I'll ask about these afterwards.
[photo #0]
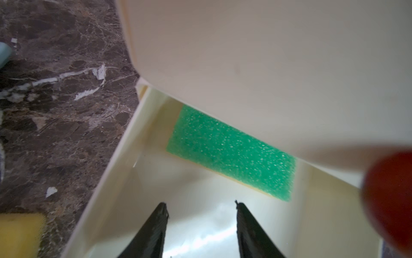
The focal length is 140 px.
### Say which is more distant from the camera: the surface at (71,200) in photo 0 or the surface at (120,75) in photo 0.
The surface at (120,75) in photo 0

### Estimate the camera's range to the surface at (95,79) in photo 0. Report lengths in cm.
19.3 cm

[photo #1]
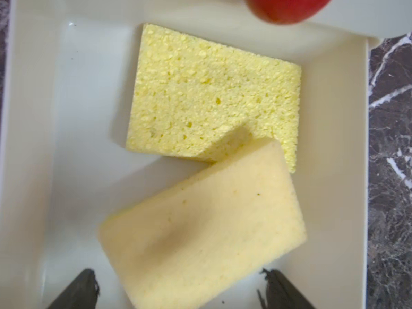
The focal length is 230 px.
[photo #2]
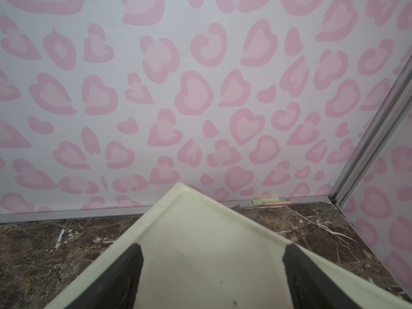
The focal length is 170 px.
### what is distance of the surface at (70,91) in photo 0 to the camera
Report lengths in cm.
18.2 cm

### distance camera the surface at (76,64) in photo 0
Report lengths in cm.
19.0 cm

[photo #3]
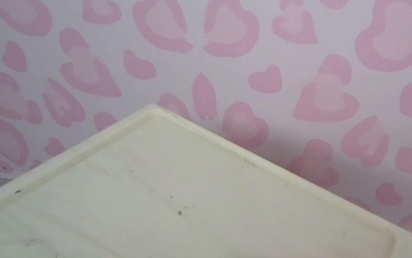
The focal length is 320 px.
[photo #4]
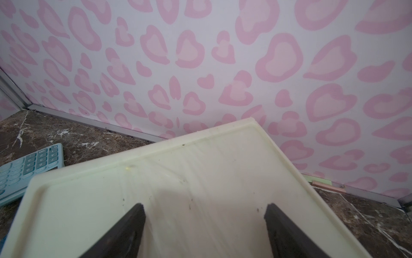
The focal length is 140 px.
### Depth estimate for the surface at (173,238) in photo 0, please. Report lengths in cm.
17.7 cm

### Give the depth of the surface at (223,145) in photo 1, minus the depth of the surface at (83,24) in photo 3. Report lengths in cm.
-23.5 cm

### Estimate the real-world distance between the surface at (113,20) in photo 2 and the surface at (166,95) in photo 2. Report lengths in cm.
11.8 cm

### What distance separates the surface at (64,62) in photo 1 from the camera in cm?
14.5 cm

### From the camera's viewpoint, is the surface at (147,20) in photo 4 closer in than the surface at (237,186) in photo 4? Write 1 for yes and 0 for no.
0

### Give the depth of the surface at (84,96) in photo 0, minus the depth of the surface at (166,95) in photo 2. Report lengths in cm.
-12.5 cm

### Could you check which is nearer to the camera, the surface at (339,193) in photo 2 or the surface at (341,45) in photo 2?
The surface at (341,45) in photo 2

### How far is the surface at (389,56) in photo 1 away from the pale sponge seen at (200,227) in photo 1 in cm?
25.1 cm

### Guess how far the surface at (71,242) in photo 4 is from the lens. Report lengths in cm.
9.8 cm

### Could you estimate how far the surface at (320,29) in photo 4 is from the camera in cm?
20.5 cm

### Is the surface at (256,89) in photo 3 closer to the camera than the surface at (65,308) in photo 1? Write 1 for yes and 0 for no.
0

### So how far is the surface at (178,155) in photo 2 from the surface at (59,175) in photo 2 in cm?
24.7 cm

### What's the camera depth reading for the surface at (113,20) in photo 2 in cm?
25.2 cm

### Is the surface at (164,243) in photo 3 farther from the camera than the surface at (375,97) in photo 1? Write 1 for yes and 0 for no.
0

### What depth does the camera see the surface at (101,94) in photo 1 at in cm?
15.3 cm

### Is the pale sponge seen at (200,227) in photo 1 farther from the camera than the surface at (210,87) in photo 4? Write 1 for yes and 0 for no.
0

